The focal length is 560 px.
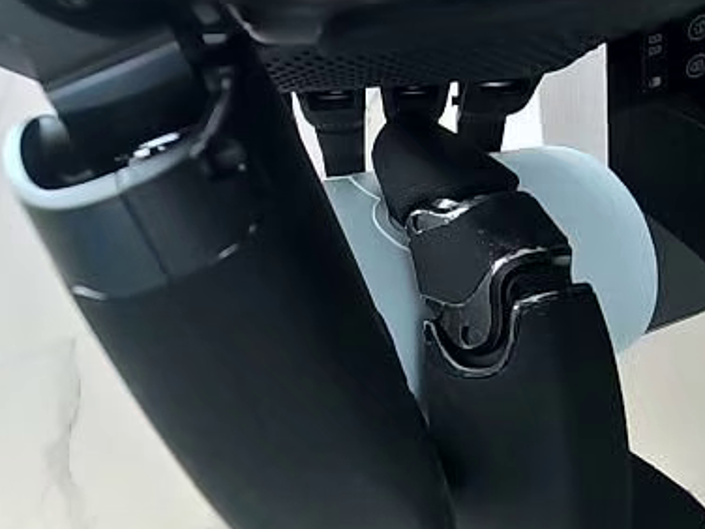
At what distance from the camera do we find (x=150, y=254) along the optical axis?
0.202 ft

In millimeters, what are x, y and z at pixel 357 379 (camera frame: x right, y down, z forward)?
(0, 16, 79)

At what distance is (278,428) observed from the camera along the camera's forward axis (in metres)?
0.075

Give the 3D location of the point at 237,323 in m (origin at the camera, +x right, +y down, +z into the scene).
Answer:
(-0.014, 0.007, 0.067)

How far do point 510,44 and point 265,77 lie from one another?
30 millimetres

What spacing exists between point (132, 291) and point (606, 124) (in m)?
0.355

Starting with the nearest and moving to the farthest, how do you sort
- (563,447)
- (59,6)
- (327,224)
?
(59,6) → (327,224) → (563,447)

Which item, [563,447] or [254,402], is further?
[563,447]

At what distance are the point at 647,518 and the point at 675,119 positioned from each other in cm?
30.3

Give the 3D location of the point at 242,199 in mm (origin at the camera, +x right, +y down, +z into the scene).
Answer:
(-13, -7, 64)

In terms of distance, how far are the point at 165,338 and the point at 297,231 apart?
0.020 m

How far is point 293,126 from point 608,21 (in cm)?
3.8

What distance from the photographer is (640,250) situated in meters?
0.151

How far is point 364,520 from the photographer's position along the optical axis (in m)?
0.092

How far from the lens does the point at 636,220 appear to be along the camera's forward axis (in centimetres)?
15.1

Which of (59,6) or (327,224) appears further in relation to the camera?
(327,224)

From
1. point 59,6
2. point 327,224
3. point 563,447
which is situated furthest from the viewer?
point 563,447

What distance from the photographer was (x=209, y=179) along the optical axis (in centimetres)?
6.1

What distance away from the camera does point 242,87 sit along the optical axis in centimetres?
6.3

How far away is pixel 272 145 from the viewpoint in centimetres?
6.6

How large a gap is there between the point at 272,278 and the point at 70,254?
0.074ft

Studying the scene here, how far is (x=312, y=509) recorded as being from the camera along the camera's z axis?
0.083 metres

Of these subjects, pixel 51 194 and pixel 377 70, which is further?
pixel 377 70
